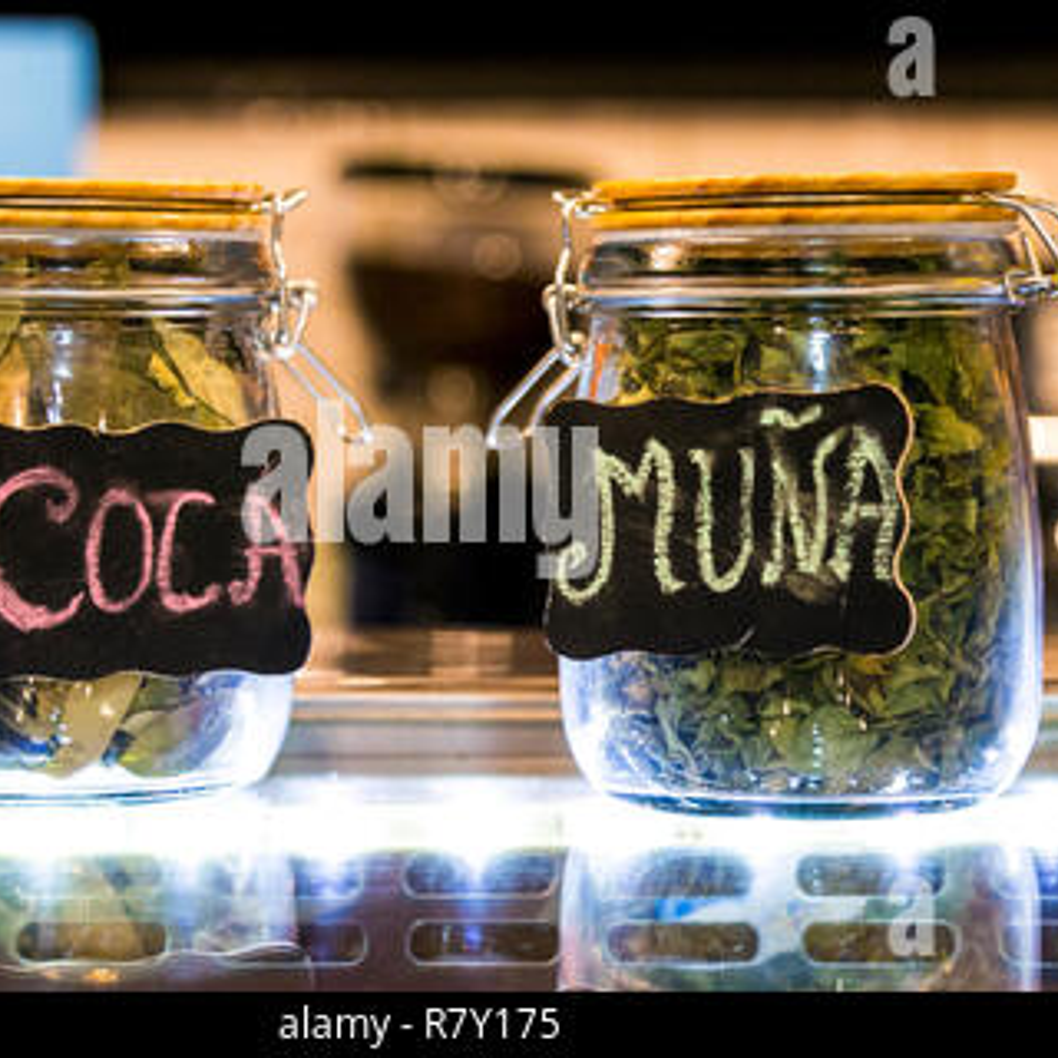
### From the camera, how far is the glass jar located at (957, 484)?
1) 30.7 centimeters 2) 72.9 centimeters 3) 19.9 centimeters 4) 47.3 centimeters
2

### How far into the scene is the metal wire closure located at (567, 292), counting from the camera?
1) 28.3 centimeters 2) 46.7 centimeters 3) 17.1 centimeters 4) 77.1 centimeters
4

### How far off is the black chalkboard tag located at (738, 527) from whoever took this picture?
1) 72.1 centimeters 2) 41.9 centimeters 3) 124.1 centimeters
1

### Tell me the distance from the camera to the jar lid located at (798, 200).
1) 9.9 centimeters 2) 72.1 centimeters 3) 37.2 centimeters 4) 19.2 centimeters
2

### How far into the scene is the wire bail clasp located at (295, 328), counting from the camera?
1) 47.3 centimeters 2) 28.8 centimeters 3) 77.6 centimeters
3

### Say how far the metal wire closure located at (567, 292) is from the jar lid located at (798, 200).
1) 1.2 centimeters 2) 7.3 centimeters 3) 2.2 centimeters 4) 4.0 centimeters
2

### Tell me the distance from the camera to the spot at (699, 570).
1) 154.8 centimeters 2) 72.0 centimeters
2

